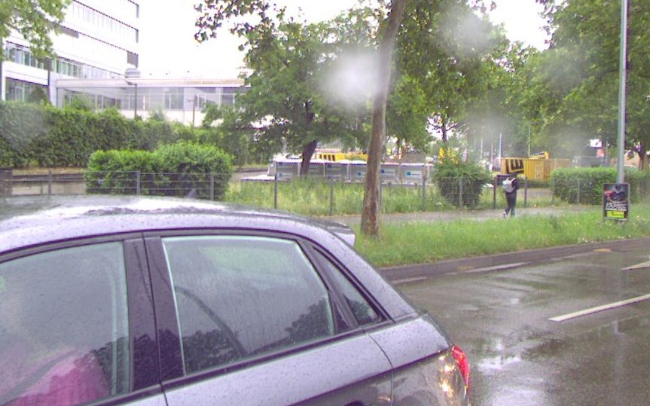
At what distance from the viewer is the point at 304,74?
35.1 m

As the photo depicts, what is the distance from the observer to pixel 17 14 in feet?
104

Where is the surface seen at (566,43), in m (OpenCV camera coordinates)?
(8.10, -5.26, 26.47)

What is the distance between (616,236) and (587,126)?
110 feet

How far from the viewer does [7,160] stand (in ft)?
67.3

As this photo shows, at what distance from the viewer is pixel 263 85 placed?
3307 centimetres

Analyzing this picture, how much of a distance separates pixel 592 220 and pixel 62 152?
1553 cm

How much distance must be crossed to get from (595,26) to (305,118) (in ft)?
40.8

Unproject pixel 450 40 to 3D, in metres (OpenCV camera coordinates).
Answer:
(2.85, -3.65, 17.76)

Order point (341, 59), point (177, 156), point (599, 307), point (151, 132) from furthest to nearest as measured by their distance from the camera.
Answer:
point (341, 59)
point (151, 132)
point (177, 156)
point (599, 307)

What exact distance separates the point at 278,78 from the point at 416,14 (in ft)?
59.0

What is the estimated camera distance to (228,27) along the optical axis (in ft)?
47.6

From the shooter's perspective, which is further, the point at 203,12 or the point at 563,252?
the point at 563,252

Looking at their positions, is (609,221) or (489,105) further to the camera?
(489,105)

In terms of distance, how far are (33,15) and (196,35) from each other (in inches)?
755

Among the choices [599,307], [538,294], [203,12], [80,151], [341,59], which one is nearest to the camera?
[599,307]

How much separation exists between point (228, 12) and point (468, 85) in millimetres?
7248

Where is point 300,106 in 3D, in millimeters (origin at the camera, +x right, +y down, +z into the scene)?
(-1139, -4081, 32826)

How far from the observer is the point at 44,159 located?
22.3m

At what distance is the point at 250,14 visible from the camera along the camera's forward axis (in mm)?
14583

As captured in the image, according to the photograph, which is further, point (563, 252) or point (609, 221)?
point (609, 221)

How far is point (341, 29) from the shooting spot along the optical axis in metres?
35.3

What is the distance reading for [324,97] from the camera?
32393 mm
